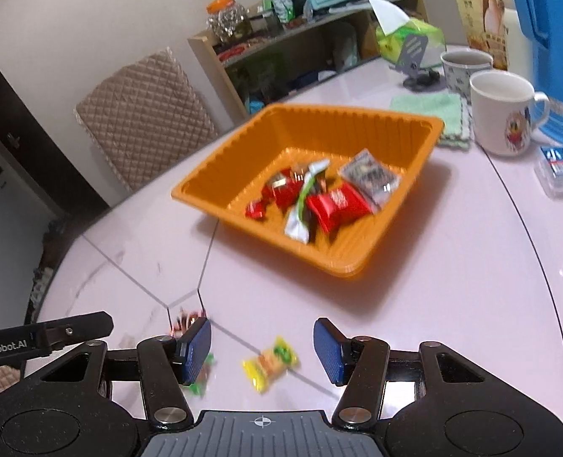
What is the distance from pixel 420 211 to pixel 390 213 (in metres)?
0.098

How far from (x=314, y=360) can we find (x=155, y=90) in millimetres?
1094

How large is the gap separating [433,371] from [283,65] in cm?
149.1

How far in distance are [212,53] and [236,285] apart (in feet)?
2.679

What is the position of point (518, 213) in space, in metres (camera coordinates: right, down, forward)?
(0.249, -0.020, 0.262)

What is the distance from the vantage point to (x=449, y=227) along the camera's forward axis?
0.287 m

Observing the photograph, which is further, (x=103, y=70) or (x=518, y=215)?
(x=103, y=70)

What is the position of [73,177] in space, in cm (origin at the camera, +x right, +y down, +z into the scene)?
(-199.3, -52.5, 253.6)

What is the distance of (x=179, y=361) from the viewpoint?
86mm

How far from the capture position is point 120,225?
53.9cm

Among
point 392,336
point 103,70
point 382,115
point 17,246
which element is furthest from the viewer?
point 17,246

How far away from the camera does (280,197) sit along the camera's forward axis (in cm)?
36.9

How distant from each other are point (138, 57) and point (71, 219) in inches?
85.04

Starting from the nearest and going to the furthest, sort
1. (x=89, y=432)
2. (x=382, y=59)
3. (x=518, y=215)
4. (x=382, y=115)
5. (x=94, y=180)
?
(x=89, y=432) → (x=518, y=215) → (x=382, y=115) → (x=382, y=59) → (x=94, y=180)

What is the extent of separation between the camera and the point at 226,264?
366mm

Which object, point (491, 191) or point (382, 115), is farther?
point (382, 115)

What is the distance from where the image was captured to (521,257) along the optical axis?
0.762ft

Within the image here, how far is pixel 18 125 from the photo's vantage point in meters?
2.054

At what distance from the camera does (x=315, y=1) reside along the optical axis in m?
0.932

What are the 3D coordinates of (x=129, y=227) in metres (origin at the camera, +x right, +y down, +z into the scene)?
(-0.271, -0.005, 0.520)

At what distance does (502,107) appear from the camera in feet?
0.863

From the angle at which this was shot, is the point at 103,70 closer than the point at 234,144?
No

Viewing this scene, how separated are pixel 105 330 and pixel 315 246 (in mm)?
220
